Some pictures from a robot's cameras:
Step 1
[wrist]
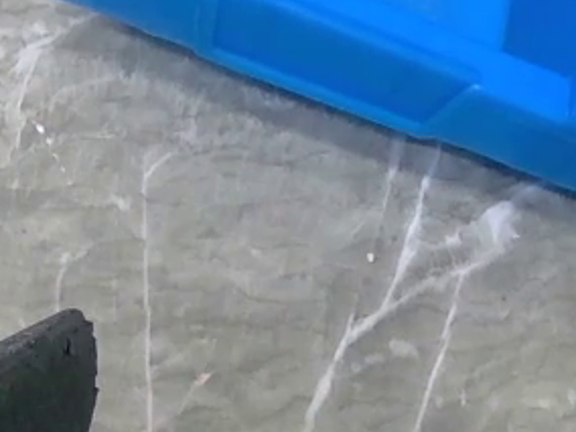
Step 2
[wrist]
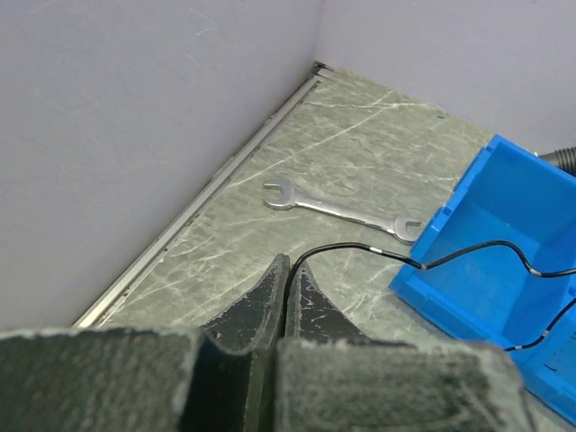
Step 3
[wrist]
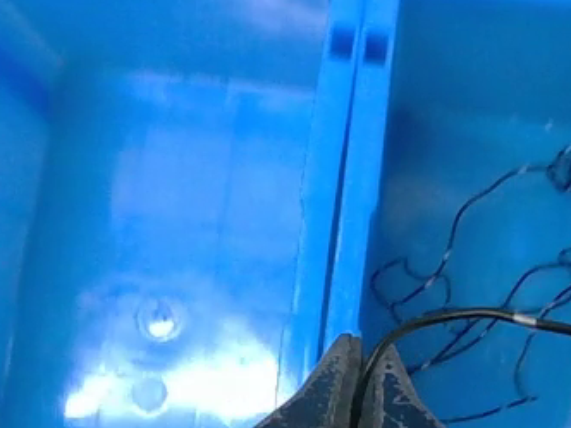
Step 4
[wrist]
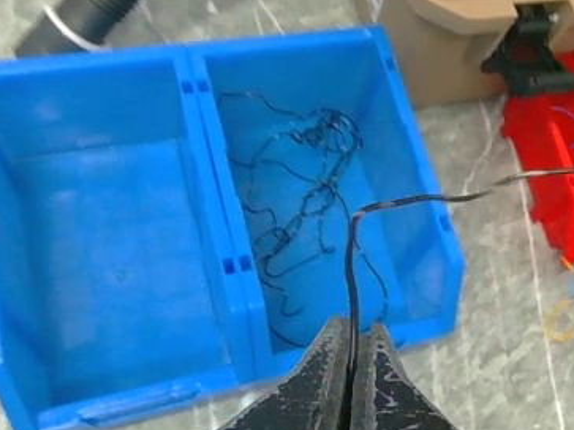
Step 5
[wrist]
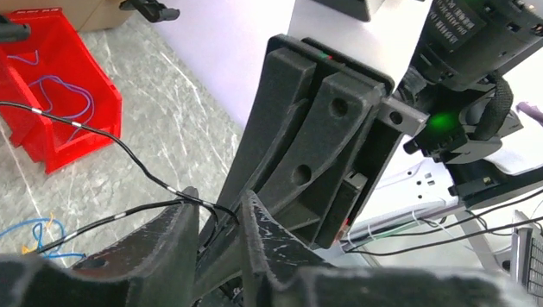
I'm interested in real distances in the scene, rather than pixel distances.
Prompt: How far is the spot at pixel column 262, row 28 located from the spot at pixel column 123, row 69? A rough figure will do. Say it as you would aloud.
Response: eleven inches

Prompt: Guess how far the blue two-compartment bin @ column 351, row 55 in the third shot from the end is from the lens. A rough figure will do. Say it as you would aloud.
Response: nine inches

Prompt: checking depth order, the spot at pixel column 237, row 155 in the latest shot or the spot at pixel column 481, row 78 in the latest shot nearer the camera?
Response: the spot at pixel column 237, row 155 in the latest shot

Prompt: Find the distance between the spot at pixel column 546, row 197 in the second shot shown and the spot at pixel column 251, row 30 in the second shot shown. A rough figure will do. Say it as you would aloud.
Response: seventeen inches

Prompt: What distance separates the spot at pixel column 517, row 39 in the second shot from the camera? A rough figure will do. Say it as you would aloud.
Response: twenty-two inches

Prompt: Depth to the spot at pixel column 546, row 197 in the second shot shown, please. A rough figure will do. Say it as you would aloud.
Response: nineteen inches

